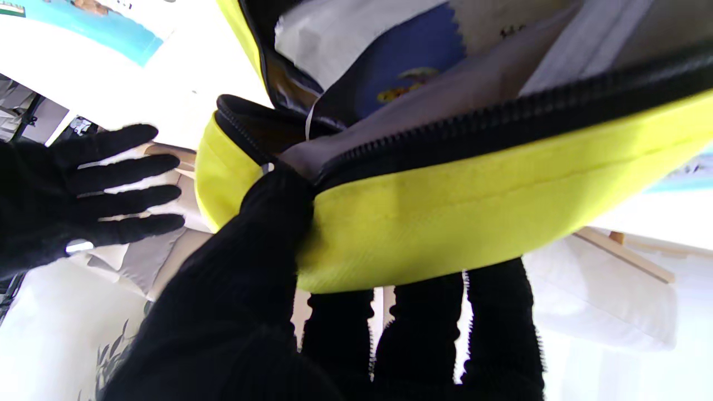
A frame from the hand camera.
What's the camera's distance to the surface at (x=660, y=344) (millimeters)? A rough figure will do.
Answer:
The picture puts the surface at (x=660, y=344) at a depth of 450 millimeters.
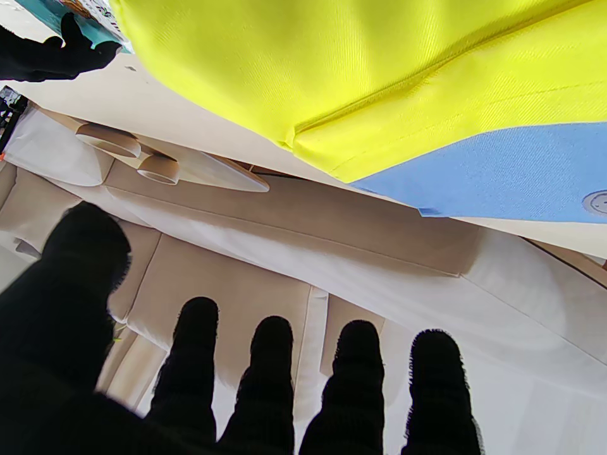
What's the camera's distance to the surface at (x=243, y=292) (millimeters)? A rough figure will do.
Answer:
The picture puts the surface at (x=243, y=292) at a depth of 637 millimeters.
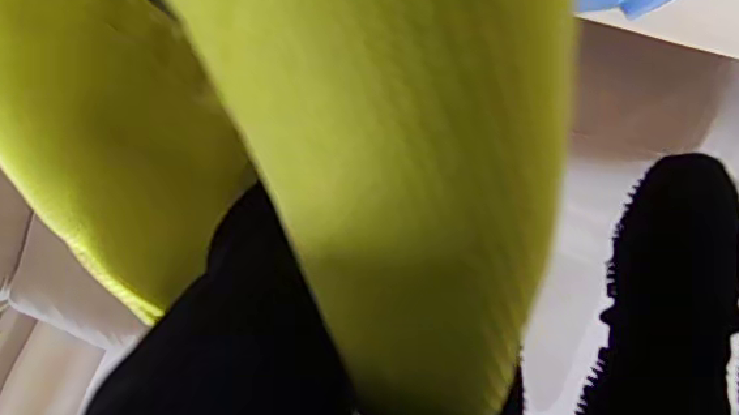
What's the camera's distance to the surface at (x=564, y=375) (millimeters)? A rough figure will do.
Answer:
The picture puts the surface at (x=564, y=375) at a depth of 528 millimeters.
